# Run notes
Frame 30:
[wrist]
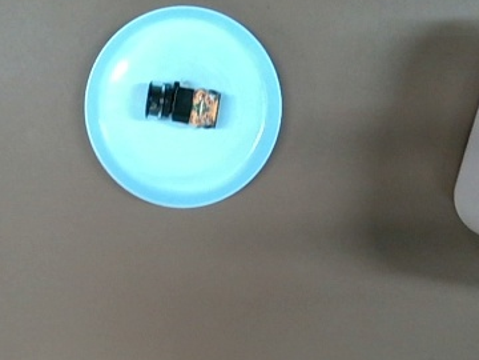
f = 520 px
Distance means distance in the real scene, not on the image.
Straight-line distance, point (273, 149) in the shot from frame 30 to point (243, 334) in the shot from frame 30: 21 cm.
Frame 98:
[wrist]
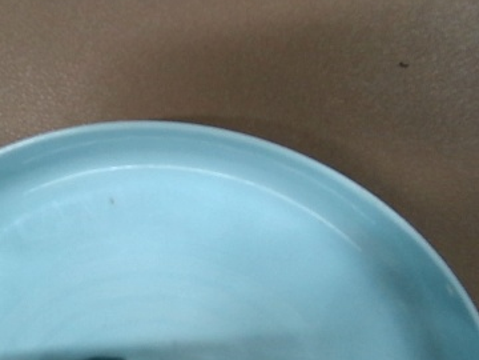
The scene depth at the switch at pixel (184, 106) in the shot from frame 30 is 48 cm.
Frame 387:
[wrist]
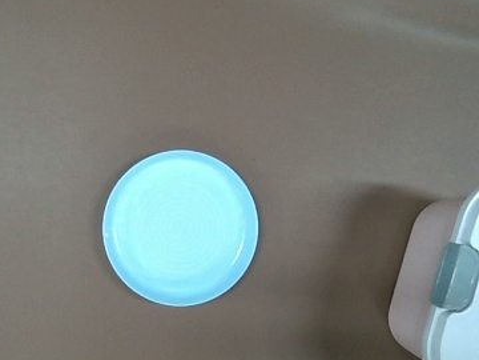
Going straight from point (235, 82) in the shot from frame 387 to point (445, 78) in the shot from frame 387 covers 27 cm.
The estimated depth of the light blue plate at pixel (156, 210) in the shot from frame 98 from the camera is 13 cm.
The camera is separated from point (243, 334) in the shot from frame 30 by 56 cm.
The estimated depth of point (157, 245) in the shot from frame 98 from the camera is 13 cm.
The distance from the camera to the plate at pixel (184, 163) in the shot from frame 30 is 51 cm.
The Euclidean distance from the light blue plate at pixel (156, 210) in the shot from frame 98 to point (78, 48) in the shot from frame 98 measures 5 cm.
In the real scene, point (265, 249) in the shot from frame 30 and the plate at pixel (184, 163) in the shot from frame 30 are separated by 13 cm, point to point.
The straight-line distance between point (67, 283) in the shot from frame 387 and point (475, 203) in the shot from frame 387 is 46 cm.
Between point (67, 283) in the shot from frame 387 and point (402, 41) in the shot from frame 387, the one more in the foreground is point (67, 283) in the shot from frame 387.
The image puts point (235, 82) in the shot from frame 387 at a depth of 65 cm.
